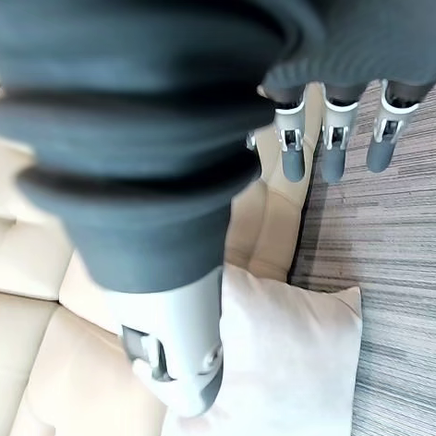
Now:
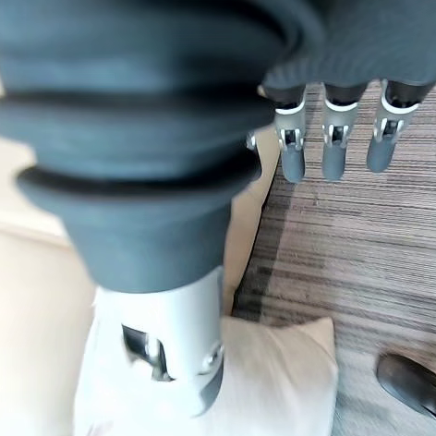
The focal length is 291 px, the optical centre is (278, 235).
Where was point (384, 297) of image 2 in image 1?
[399, 267]
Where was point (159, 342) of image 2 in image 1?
on the gripper
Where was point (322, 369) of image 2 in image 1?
[347, 320]
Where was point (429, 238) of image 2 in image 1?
[434, 214]
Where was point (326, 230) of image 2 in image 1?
[352, 220]
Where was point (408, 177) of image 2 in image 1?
[415, 167]
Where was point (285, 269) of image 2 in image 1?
[324, 254]
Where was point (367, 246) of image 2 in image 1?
[383, 227]
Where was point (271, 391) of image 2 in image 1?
[292, 320]
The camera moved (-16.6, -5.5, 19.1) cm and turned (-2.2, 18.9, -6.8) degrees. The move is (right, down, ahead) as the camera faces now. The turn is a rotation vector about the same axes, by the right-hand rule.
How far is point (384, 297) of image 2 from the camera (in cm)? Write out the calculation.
Match in image 1: (399, 267)
Lens distortion: small
Without the rotation = (399, 267) rotated by (2.2, -18.9, 6.8) degrees = (293, 261)
Shift in x = 293 - 384 = -91 px
Pixels from centre = 293 - 278 = 15 px
Depth = (focal length * move right - pixels from centre * move ahead) / shift = (291 * (-16.6) - 15 * 19.1) / (-91) = (-4830.6 - 286.5) / (-91) = -5117.1 / (-91) = 56.2 cm
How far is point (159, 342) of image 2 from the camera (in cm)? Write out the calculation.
Match in image 1: it moves with the camera, so can't triangulate
Estimated depth ~ 10.3 cm
